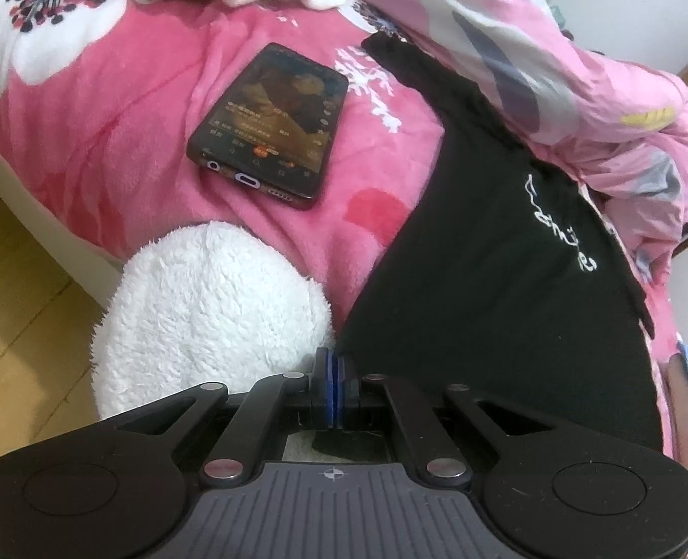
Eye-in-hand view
The white fluffy cushion at pixel (209,313) has a depth from the camera of 15.1 cm.
The camera depth at the black T-shirt at pixel (500,263) is 27.5 cm.
In this image, the depth of the spot at (611,95) is roughly 45.4 cm.
